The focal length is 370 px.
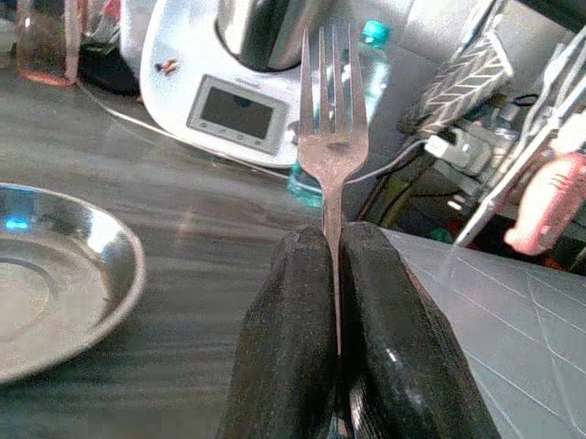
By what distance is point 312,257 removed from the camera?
0.07 metres

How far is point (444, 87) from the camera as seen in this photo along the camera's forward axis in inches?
26.94

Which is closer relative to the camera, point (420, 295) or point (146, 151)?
point (420, 295)

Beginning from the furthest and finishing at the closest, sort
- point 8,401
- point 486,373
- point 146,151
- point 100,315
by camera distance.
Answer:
point 146,151, point 486,373, point 100,315, point 8,401

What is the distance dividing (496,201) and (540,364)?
0.26m

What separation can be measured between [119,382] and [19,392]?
42mm

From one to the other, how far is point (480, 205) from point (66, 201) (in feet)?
1.77

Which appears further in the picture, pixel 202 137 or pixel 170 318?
pixel 202 137

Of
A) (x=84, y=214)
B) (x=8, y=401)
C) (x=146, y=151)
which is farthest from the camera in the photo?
(x=146, y=151)

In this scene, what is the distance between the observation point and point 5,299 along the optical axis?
0.677ft

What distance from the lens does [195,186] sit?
425mm

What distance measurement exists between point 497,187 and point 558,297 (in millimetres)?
180

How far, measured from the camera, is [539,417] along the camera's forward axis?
283 millimetres

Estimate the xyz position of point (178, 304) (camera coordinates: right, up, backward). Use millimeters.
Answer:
(-78, -63, -251)

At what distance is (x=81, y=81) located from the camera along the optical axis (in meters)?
0.60

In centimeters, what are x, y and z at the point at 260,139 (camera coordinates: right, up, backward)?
(-4.5, 10.2, -51.2)

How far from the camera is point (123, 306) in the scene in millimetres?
192

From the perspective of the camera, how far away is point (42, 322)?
20.1 cm

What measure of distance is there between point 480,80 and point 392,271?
2.257 feet

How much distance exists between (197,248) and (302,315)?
0.887ft

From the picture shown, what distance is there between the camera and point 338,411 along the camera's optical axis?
0.07 meters

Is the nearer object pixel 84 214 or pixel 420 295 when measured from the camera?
pixel 420 295

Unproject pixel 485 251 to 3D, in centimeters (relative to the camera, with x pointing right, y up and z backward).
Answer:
(31.7, -6.5, -60.3)
